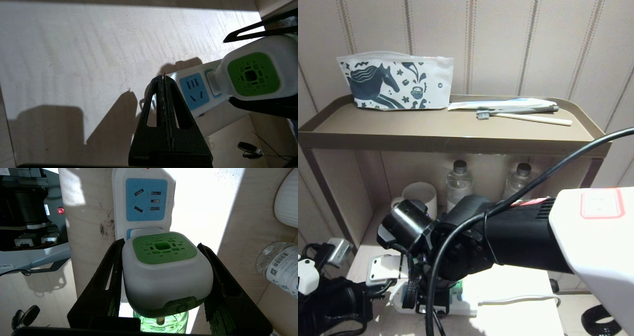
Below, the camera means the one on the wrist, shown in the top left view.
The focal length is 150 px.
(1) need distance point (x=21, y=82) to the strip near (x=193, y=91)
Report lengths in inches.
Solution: 6.2
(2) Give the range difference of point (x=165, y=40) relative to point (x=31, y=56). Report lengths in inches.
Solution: 3.0
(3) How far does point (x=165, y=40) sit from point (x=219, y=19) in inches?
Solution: 5.8
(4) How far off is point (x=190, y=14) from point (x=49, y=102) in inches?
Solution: 9.3
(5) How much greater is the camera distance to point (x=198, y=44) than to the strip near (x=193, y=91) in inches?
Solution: 3.2
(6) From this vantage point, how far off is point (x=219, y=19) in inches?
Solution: 11.2
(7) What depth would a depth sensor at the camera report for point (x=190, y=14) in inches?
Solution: 9.8
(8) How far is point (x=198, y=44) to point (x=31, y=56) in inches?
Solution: 8.5
